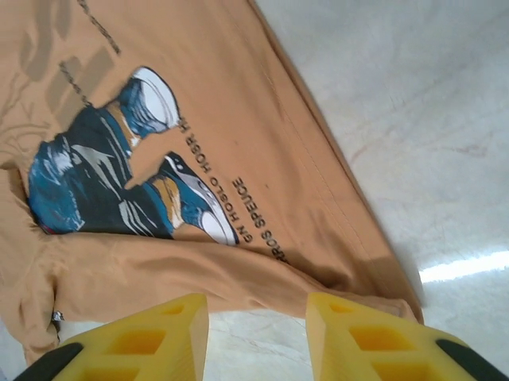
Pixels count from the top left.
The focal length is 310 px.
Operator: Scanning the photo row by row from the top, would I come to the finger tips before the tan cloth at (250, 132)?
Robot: No.
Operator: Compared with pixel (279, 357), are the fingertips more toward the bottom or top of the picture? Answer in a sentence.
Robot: The fingertips are nearer the top of the picture than pixel (279, 357).
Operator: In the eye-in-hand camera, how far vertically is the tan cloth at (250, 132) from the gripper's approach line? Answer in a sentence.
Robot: In the wrist view, the vertical jog that puts the tool tip in line with the tan cloth is 0.020 m up.
